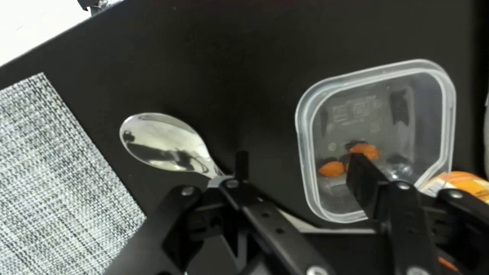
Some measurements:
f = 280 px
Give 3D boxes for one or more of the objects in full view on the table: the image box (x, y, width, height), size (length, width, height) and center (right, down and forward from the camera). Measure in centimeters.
silver metal spoon: [120, 113, 103, 65]; [6.1, 3.2, 1.9]; [-4.1, 0.4, 17.0] cm

